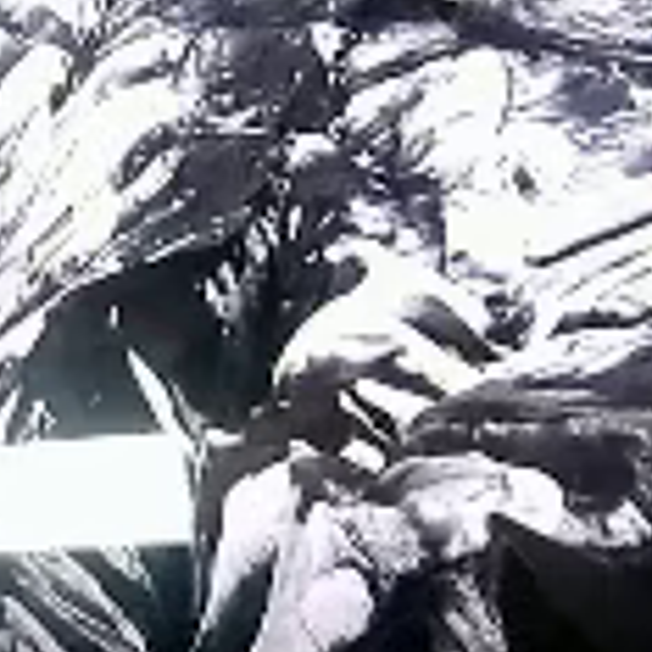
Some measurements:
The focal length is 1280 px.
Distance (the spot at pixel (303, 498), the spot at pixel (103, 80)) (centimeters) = 12.1
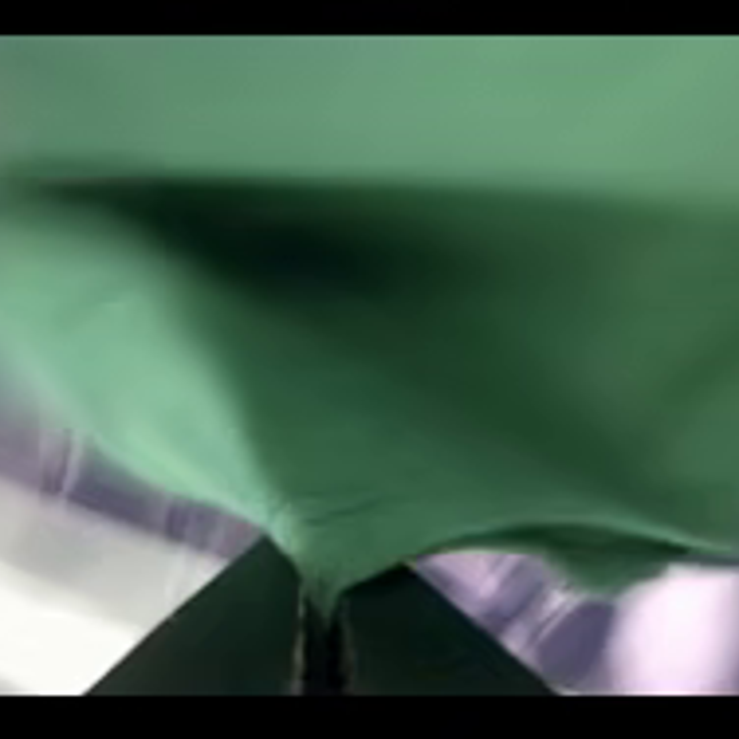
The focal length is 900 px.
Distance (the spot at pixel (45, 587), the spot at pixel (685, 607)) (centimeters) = 30.8
